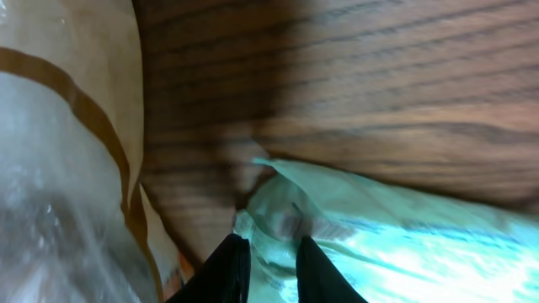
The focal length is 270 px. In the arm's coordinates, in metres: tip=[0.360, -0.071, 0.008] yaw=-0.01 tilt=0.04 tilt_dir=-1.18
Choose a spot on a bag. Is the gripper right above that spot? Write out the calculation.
Bag: at (418, 247)
Where the gripper would land: (267, 235)
Offset right in the picture ≈ 0.056 m
Offset up in the picture ≈ -0.003 m
Picture right, in the arm's axes = (cos(yaw), sin(yaw)) = (cos(-0.01), sin(-0.01)) = (1.000, -0.010)
Picture up, in the arm's axes = (-sin(yaw), cos(yaw)) = (0.010, 1.000)
Move = offset right × picture right + offset up × picture up = 0.056 × (1.000, -0.010) + (-0.003) × (0.010, 1.000) = (0.056, -0.004) m
Goal = tip + move = (0.360, -0.071) + (0.056, -0.004) = (0.416, -0.075) m
Length of the move = √(0.056² + (-0.004)²) = 0.056 m
Lined up (within 0.02 m)? 0.056 ≥ 0.02, so no
